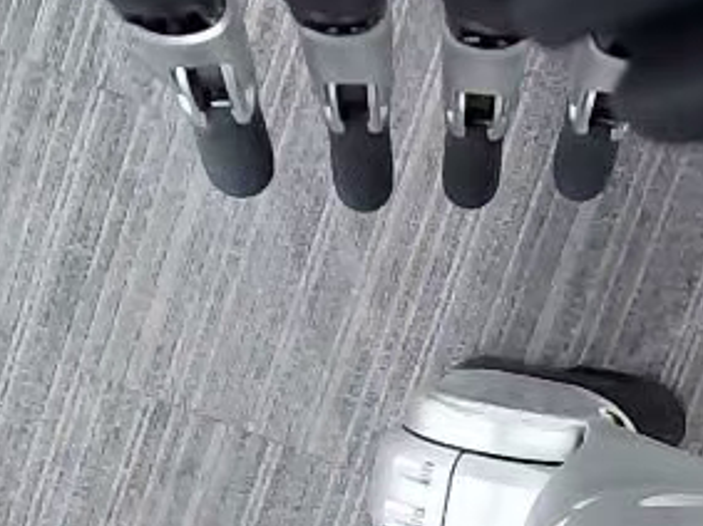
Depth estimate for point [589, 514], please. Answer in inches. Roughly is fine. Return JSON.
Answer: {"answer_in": 8}
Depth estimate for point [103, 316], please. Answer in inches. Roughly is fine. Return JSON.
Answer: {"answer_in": 27}
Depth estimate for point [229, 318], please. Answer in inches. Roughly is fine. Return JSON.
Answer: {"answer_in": 26}
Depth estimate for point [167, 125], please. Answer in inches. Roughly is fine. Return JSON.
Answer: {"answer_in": 26}
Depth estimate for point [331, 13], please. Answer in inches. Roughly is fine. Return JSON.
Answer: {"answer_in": 5}
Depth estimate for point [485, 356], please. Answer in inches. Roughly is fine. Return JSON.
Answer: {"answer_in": 24}
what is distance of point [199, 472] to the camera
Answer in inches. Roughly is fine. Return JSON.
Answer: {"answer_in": 26}
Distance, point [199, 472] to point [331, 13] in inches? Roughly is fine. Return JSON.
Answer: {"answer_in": 23}
